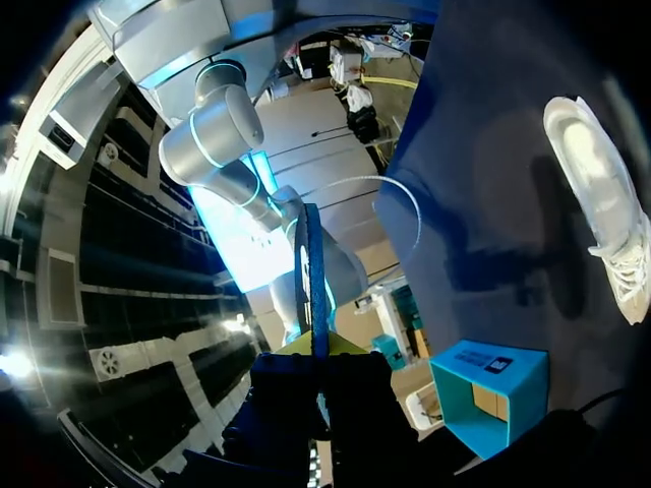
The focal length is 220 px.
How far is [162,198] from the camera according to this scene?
452.2 cm

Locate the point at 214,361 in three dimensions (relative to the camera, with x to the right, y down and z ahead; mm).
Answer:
(-2756, 2834, 4385)

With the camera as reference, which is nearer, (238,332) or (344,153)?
(344,153)

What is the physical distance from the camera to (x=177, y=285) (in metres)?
4.29

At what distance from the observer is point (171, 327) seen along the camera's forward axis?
11.640ft

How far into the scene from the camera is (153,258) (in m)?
3.76

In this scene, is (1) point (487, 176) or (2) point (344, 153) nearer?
(1) point (487, 176)

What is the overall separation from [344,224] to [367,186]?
51.1cm

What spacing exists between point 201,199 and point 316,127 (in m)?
1.66

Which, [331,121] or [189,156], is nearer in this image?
[189,156]

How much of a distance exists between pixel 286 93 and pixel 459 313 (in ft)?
9.89

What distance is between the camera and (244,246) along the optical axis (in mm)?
1632

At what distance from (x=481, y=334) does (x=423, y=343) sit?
1.24 meters

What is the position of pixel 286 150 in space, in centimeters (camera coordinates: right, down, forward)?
(-42.8, -113.1, 227.8)

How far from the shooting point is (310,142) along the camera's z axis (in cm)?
229.6

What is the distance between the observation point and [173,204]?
16.297 ft

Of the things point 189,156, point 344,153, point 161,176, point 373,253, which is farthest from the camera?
point 161,176

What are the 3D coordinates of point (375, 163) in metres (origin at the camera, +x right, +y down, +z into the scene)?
(0.610, -1.002, 2.322)

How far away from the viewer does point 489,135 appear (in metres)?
0.26

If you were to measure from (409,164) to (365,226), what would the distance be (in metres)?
1.53

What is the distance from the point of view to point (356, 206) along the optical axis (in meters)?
2.22

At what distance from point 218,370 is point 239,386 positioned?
0.91 meters

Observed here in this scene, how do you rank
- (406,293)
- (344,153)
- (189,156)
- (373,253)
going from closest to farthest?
(189,156)
(406,293)
(373,253)
(344,153)
